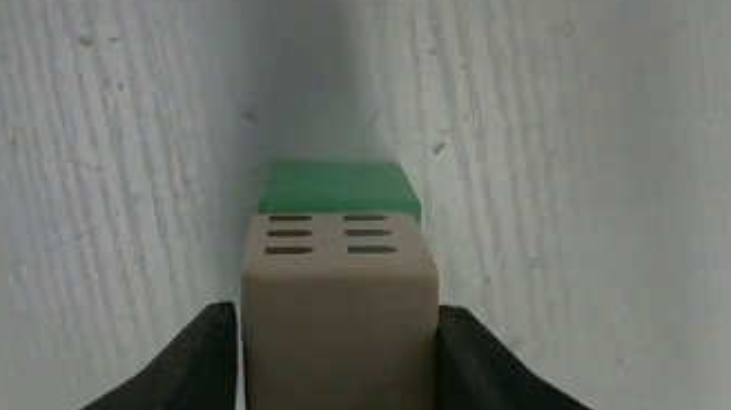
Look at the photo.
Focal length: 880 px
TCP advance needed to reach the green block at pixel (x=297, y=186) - 1.2 inches.
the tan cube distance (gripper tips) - 0.8 inches.
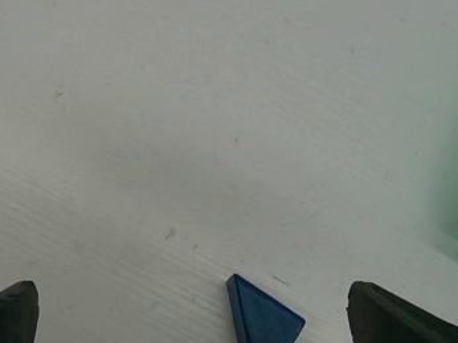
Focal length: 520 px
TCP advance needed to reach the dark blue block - 1.2 inches.
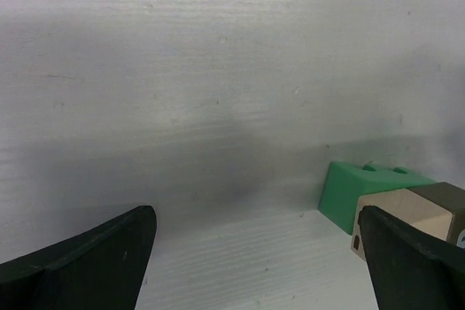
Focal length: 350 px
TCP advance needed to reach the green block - 1.1 inches.
